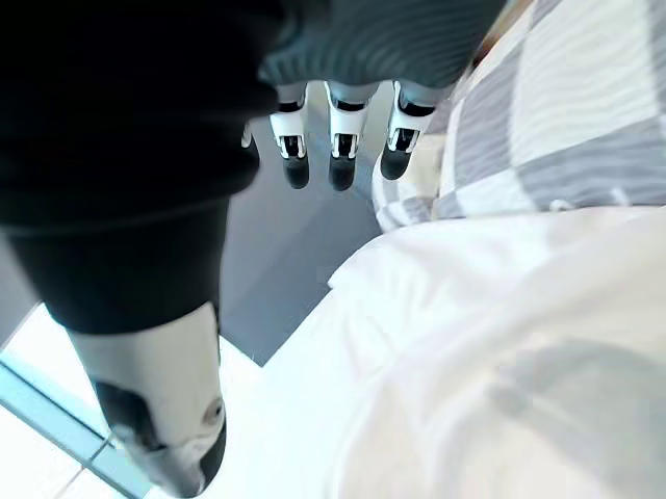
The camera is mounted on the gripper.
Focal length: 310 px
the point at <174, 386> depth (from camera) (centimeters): 6.4
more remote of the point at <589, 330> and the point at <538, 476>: point at <589, 330>
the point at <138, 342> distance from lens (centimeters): 5.7
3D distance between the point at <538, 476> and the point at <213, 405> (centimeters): 16.2
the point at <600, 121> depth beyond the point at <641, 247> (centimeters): 4.9
